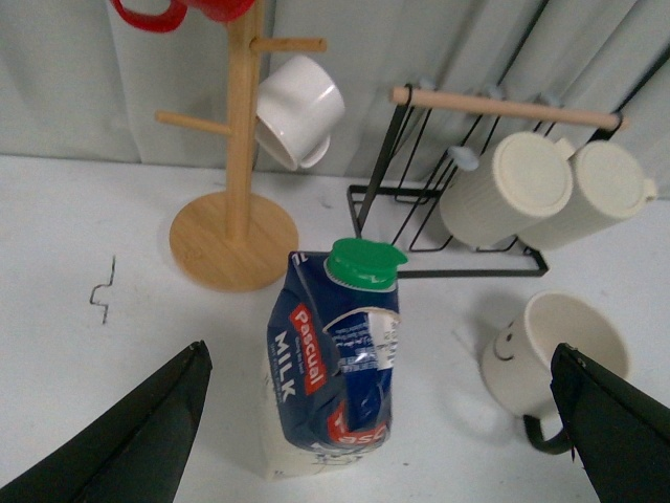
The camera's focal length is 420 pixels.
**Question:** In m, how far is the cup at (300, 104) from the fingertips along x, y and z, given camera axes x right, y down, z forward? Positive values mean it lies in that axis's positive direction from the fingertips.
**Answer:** (-0.036, -0.142, 0.226)

